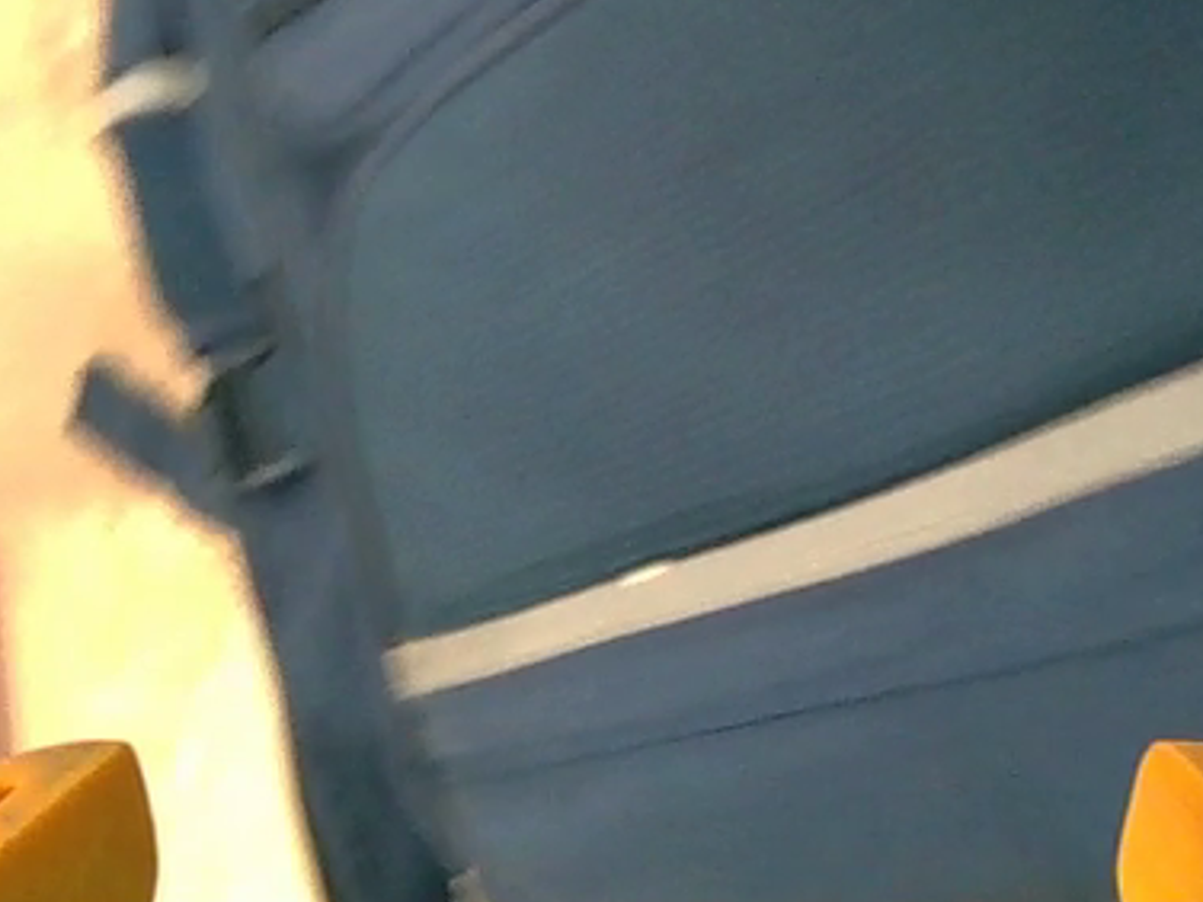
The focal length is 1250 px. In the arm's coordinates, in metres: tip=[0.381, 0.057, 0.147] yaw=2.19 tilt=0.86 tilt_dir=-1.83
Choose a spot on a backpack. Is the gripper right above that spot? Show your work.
Backpack: at (1095, 436)
Going straight down, the gripper lands at: (1042, 712)
Error right in the picture ≈ 0.009 m
Error up in the picture ≈ 0.035 m
Picture right, in the arm's axes = (cos(yaw), sin(yaw)) = (cos(2.19), sin(2.19)) = (-0.580, 0.814)
Picture up, in the arm's axes = (-sin(yaw), cos(yaw)) = (-0.814, -0.580)
Move = error right · picture right + error up · picture up = 0.009 · (-0.580, 0.814) + 0.035 · (-0.814, -0.580) = (-0.034, -0.013) m
Goal = tip + move = (0.381, 0.057) + (-0.034, -0.013) = (0.347, 0.044) m
Length of the move = √((-0.034)² + (-0.013)²) = 0.036 m
Lined up (within 0.02 m)? 0.036 ≥ 0.02, so no
